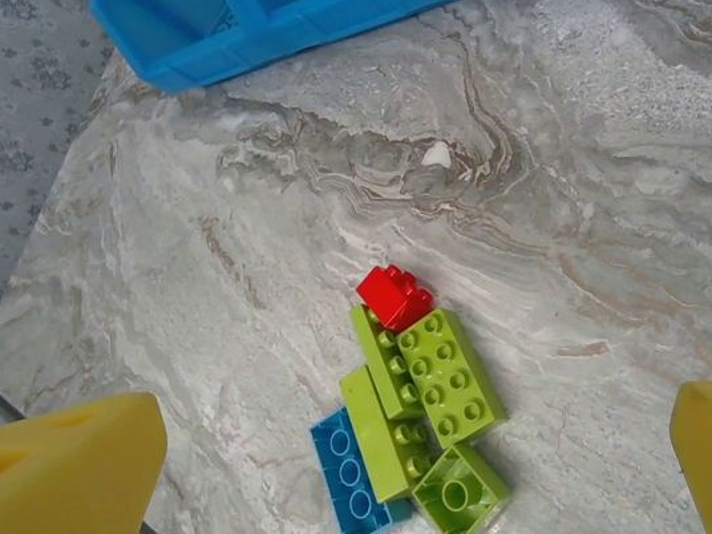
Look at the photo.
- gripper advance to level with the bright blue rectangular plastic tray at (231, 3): 34.0 centimetres.
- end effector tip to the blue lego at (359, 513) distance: 20.3 centimetres.
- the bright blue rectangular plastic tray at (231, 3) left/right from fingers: Left 13.2 centimetres.
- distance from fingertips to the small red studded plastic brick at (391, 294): 19.0 centimetres.
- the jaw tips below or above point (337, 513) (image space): Above.
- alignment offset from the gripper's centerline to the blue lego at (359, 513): Left 2.7 centimetres; down 17.4 centimetres.
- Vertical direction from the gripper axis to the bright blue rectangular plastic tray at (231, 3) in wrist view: Up.
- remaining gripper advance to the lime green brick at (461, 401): 12.1 centimetres.
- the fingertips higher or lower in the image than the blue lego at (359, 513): Higher.
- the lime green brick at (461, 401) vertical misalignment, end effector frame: Down 11.8 centimetres.
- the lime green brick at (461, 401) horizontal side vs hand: Right.
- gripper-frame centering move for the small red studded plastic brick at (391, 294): Left 1.2 centimetres; down 8.7 centimetres.
